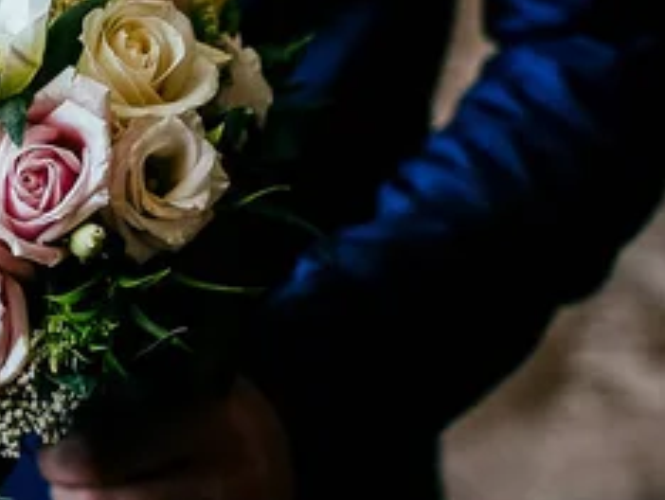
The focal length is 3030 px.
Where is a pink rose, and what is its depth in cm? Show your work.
Pixel: (44, 171)
Edge pixels: (1, 245), (95, 83)
Size in the image = √((95 - 1)² + (245 - 83)²) = 187 px
Physical size ≈ 6.8 cm
Depth = focal length · physical size / size in the image = 3030 · 6.8 / 187 = 110.2 cm
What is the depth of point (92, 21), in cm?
111.4
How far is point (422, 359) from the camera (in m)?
1.329
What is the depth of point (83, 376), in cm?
111.3
